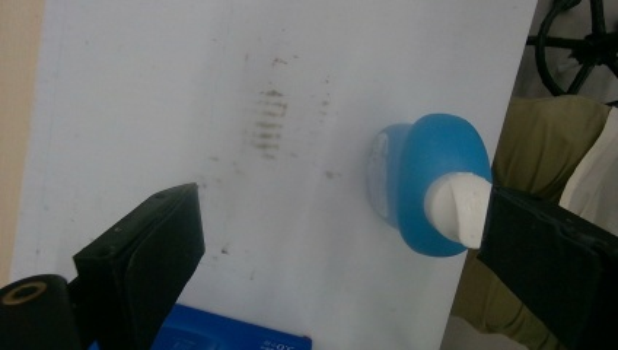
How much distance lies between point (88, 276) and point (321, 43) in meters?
0.31

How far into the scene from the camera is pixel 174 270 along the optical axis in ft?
0.26

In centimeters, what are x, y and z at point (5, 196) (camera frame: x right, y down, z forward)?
(-35.1, 2.4, 36.3)

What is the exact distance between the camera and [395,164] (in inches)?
7.76

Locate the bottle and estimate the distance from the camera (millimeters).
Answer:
(429,193), 158 millimeters

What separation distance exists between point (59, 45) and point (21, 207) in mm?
190

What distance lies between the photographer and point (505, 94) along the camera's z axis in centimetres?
32.2

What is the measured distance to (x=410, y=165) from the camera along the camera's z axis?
0.18 m

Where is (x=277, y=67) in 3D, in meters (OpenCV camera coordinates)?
(-0.033, -0.113, 0.331)

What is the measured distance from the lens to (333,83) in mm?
330

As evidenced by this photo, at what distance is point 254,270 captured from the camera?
1.155 ft

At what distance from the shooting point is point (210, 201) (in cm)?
34.8

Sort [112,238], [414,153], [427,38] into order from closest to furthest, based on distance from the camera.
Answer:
[112,238]
[414,153]
[427,38]

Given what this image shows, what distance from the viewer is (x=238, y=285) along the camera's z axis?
0.35 metres

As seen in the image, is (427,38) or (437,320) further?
(437,320)

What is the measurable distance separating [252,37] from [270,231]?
0.679 ft

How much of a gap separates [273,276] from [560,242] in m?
0.32

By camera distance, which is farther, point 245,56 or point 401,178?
point 245,56
